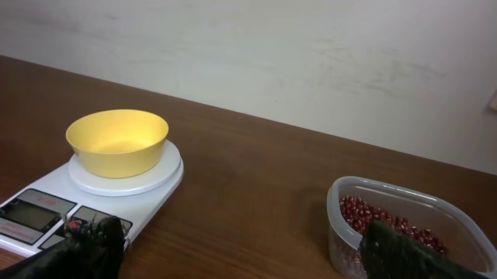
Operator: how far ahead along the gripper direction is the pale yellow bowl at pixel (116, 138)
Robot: 0.263 meters
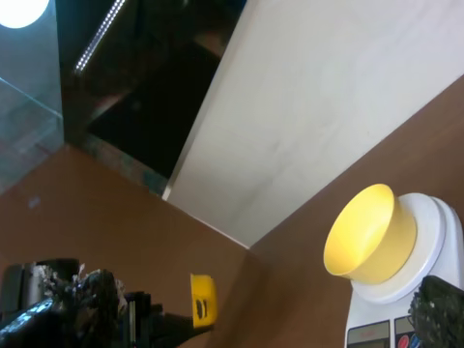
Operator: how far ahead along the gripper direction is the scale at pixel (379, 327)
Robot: 0.160 meters
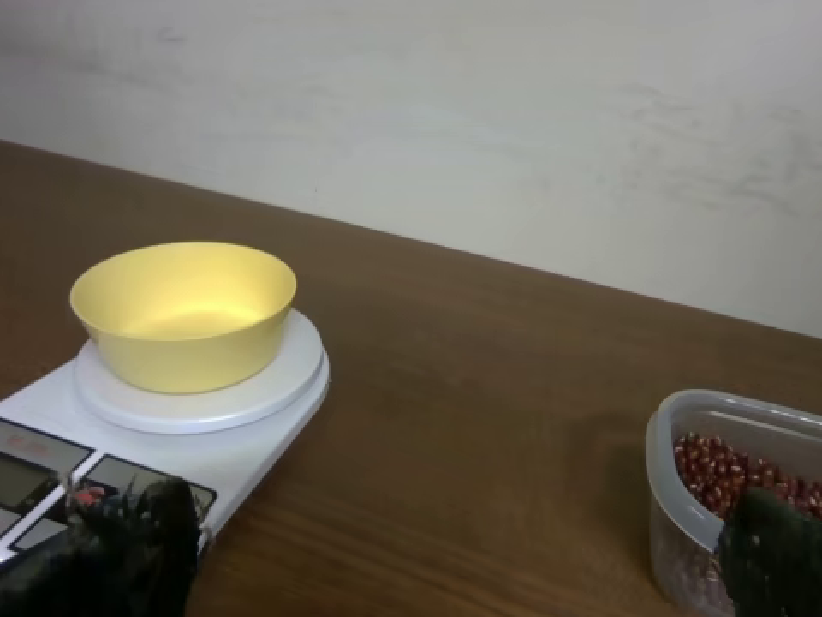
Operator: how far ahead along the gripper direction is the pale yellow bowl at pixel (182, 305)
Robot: 0.263 meters
